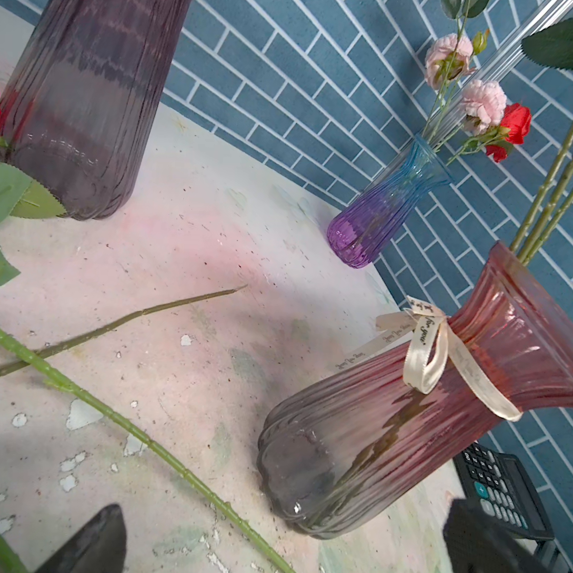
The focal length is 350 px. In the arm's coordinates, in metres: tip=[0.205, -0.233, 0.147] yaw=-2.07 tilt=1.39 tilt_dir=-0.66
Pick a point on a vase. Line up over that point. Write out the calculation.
Vase: pixel (83, 93)
Where the gripper would land: below the image
Offset right in the image ~ -0.132 m
Offset up in the image ~ 0.236 m
Image right, in the arm's axes = (cos(yaw), sin(yaw)) = (cos(-2.07), sin(-2.07)) = (-0.479, -0.878)
Image up, in the arm's axes = (-sin(yaw), cos(yaw)) = (0.878, -0.479)
Move = offset right * image right + offset up * image up = -0.132 * (-0.479, -0.878) + 0.236 * (0.878, -0.479) = (0.270, 0.003) m
Target = tip + move = (0.205, -0.233) + (0.270, 0.003) = (0.475, -0.230) m
Length of the move = sqrt(0.270**2 + 0.003**2) = 0.270 m
Lined up already (within 0.02 m)? 0.270 >= 0.02, so no
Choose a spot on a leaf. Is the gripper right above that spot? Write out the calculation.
Leaf: pixel (570, 44)
Where the gripper would land: below the image
Offset right in the image ~ 0.077 m
Offset up in the image ~ 0.209 m
Image right, in the arm's axes = (cos(yaw), sin(yaw)) = (cos(-2.07), sin(-2.07)) = (-0.479, -0.878)
Image up, in the arm's axes = (-sin(yaw), cos(yaw)) = (0.878, -0.479)
Move = offset right * image right + offset up * image up = 0.077 * (-0.479, -0.878) + 0.209 * (0.878, -0.479) = (0.147, -0.168) m
Target = tip + move = (0.205, -0.233) + (0.147, -0.168) = (0.352, -0.401) m
Length of the move = sqrt(0.147**2 + (-0.168)**2) = 0.223 m
Lined up (within 0.02 m)? 0.223 >= 0.02, so no
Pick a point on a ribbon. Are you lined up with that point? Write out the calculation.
Ribbon: pixel (423, 319)
Where the gripper would land: below the image
Offset right in the image ~ 0.073 m
Offset up in the image ~ 0.100 m
Image right, in the arm's axes = (cos(yaw), sin(yaw)) = (cos(-2.07), sin(-2.07)) = (-0.479, -0.878)
Image up, in the arm's axes = (-sin(yaw), cos(yaw)) = (0.878, -0.479)
Move = offset right * image right + offset up * image up = 0.073 * (-0.479, -0.878) + 0.100 * (0.878, -0.479) = (0.053, -0.112) m
Target = tip + move = (0.205, -0.233) + (0.053, -0.112) = (0.258, -0.345) m
Length of the move = sqrt(0.053**2 + (-0.112)**2) = 0.124 m
Lined up (within 0.02 m)? 0.124 >= 0.02, so no
